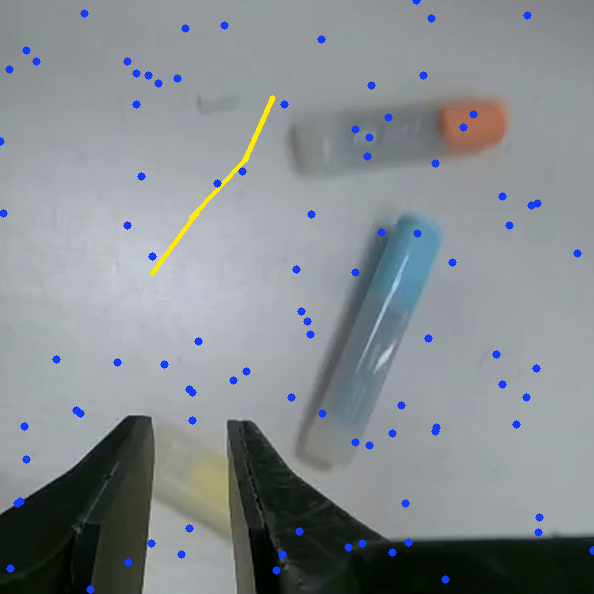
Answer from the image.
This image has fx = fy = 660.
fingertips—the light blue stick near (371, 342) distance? 156 millimetres
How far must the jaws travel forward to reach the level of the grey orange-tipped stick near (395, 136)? 184 millimetres
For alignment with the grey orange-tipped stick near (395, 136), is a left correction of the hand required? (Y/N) N
